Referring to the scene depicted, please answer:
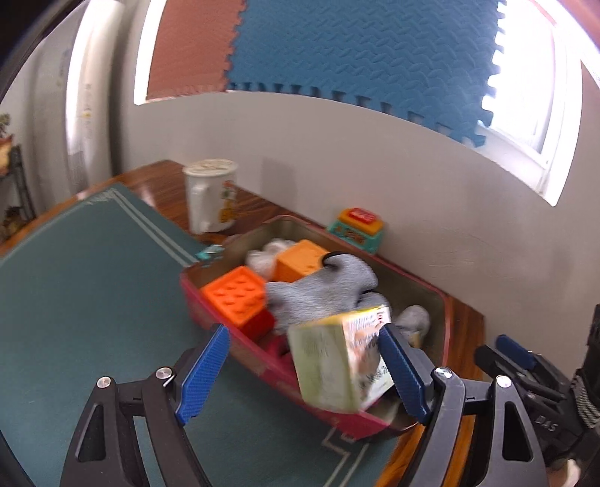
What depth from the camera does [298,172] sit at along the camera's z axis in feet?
1.309

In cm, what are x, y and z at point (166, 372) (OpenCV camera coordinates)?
(-5.2, 4.1, 6.9)

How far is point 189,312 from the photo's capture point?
8.86 inches

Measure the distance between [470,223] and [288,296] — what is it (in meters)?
0.284

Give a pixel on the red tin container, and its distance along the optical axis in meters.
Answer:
(201, 306), 0.184 meters

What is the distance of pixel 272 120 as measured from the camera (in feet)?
1.216

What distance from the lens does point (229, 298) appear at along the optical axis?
0.619ft

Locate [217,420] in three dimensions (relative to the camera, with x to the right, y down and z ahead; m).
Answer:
(-0.073, 0.134, 0.153)

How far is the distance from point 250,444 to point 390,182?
1.192 feet

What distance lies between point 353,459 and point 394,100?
0.454 m

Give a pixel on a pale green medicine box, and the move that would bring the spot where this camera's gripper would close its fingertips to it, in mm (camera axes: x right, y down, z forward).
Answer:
(338, 365), offset (18, 15, -26)

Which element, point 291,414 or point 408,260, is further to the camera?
point 408,260

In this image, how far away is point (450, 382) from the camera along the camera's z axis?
0.061 m

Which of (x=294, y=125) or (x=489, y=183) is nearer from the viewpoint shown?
(x=489, y=183)

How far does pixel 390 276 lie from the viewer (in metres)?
0.264

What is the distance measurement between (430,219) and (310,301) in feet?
0.823

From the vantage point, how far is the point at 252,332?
195mm

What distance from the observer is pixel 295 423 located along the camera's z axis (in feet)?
0.540

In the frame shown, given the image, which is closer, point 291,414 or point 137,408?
point 137,408
